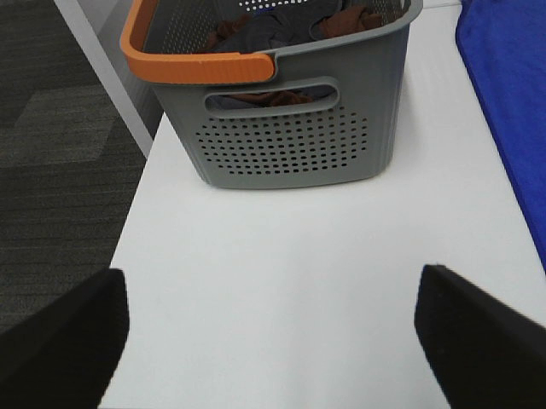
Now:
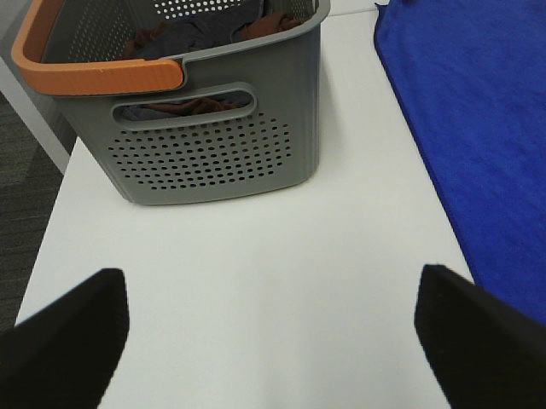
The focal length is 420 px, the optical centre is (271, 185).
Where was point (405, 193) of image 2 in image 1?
[481, 195]
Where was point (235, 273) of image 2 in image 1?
[303, 260]
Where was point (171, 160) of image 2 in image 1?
[250, 147]
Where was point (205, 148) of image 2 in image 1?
[284, 138]
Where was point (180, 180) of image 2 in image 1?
[257, 166]
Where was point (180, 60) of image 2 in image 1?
[273, 54]
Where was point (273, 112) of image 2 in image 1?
[354, 107]
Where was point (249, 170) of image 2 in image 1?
[323, 161]
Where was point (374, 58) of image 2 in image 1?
[454, 55]
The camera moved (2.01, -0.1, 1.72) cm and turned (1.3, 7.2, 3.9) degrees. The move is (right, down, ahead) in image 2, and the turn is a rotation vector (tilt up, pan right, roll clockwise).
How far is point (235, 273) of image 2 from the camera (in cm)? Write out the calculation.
Same point in image 1: (303, 260)
Lens distortion: small
Corrected for the turn = (303, 260) rotated by (-1.3, -7.2, -3.9) degrees = (256, 269)
Parallax in x = 256 - 235 = 21 px
Pixels from centre = 256 - 271 = -15 px
Depth = (focal length * move right - pixels from centre * move ahead) / parallax = (420 * 2.01 - (-15) * 1.72) / 21 = (844.2 - (-25.8)) / 21 = 870 / 21 = 41.4 cm
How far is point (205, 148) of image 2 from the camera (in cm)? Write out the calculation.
Same point in image 1: (284, 138)
Lens distortion: small
Corrected for the turn = (284, 138) rotated by (-1.3, -7.2, -3.9) degrees = (228, 148)
Parallax in x = 228 - 205 = 23 px
Pixels from centre = 228 - 271 = -43 px
Depth = (focal length * move right - pixels from centre * move ahead) / parallax = (420 * 2.01 - (-43) * 1.72) / 23 = (844.2 - (-73.96)) / 23 = 918.16 / 23 = 39.9 cm
